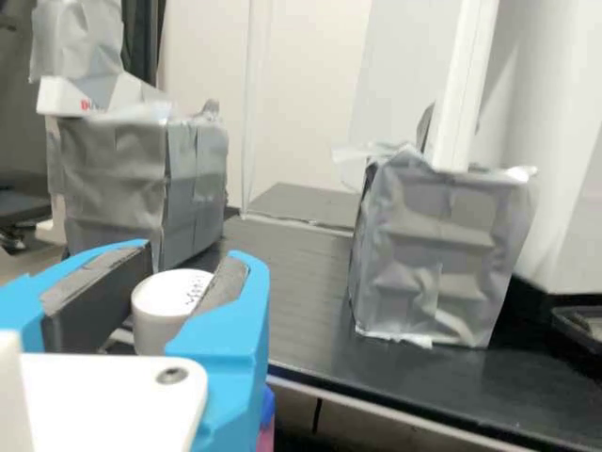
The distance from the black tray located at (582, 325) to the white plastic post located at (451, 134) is 6 in.
